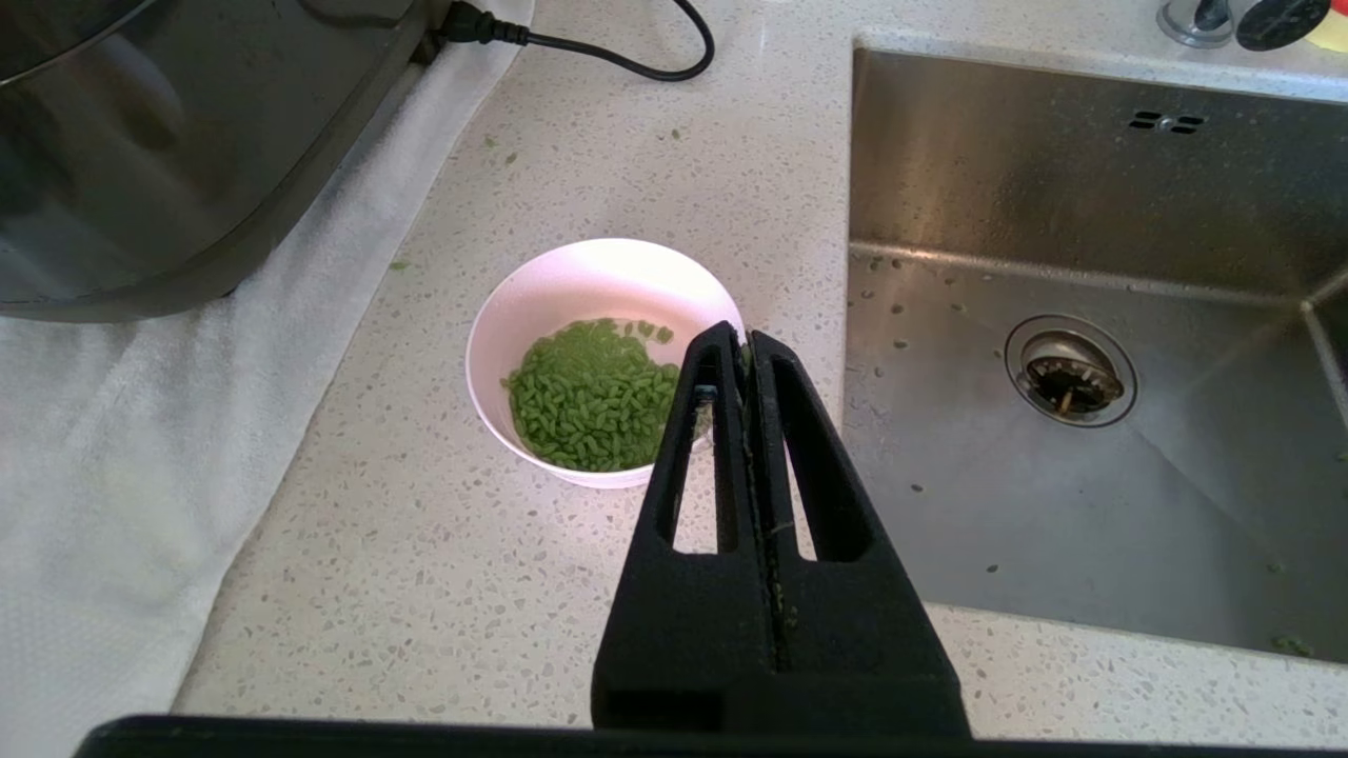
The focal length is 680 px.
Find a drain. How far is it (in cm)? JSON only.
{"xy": [1069, 366], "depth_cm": 55.0}
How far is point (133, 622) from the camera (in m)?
0.270
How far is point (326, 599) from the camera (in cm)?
27.6
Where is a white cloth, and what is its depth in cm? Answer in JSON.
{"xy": [156, 409], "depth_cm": 31.1}
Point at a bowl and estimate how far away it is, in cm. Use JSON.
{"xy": [619, 280], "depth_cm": 31.1}
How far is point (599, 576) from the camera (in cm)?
28.1
